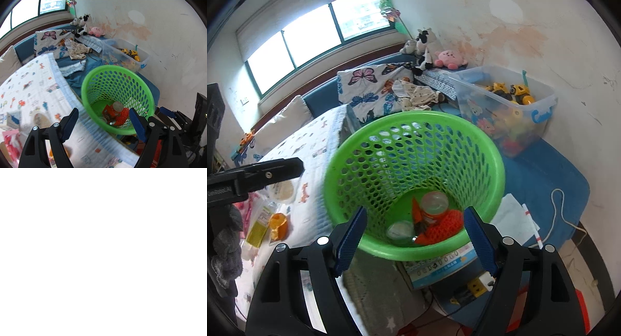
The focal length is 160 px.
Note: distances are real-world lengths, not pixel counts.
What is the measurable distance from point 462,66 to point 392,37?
1202 millimetres

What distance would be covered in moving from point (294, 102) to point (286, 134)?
258 millimetres

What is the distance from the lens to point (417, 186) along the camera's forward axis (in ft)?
1.474

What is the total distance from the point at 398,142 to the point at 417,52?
1080 mm

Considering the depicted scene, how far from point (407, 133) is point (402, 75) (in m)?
0.947

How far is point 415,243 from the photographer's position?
0.968 ft

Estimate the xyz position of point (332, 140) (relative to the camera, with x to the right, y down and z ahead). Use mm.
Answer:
(-201, -66, 350)

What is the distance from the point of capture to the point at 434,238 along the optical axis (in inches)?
11.16

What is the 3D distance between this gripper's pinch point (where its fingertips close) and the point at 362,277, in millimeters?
120

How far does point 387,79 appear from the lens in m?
1.023

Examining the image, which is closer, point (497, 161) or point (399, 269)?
point (497, 161)

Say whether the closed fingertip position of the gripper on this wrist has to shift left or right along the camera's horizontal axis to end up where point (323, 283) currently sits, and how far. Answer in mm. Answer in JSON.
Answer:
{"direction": "left", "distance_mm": 38}

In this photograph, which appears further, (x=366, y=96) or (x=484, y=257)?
(x=366, y=96)

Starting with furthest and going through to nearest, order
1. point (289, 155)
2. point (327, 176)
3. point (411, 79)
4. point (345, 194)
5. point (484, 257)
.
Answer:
1. point (411, 79)
2. point (289, 155)
3. point (345, 194)
4. point (327, 176)
5. point (484, 257)

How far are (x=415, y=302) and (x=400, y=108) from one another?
997 millimetres

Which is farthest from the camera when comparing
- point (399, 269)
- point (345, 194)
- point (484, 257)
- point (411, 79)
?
point (411, 79)

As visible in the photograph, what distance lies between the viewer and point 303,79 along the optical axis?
1.324 metres

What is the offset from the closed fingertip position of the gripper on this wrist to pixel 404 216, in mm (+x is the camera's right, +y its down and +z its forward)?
(-31, 96, 283)

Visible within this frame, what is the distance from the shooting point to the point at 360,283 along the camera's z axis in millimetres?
142

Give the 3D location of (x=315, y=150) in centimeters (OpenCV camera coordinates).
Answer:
(-24.9, -4.1, 34.2)

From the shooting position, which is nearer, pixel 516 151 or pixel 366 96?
pixel 516 151

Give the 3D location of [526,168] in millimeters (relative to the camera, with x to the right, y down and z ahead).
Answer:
(417, 8, 491)

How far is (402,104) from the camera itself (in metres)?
0.961

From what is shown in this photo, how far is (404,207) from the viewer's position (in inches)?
16.87

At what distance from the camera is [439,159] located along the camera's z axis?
1.180 ft

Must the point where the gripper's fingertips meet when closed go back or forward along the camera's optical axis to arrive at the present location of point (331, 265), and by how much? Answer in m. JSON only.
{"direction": "back", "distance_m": 0.071}

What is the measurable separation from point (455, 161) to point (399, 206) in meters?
0.205
